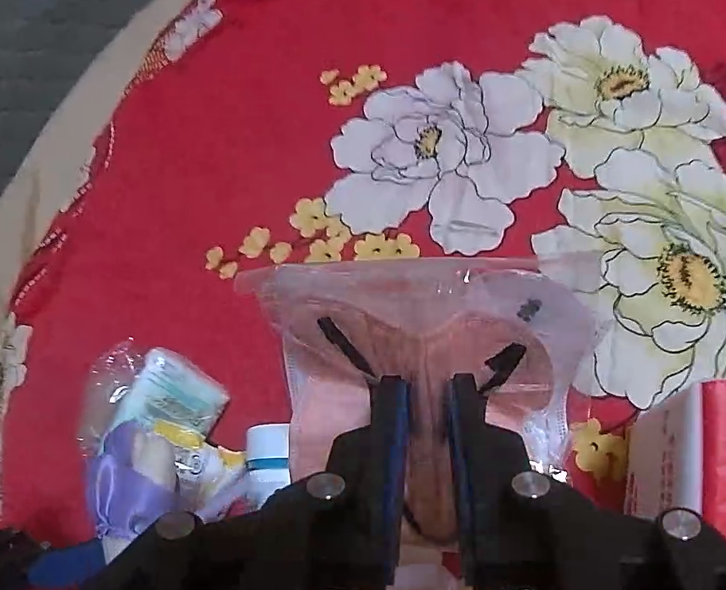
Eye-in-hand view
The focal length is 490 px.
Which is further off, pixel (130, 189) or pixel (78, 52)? Pixel (78, 52)
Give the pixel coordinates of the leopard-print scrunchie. No leopard-print scrunchie in view, so I can't say.
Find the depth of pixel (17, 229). Approx. 46.6 cm
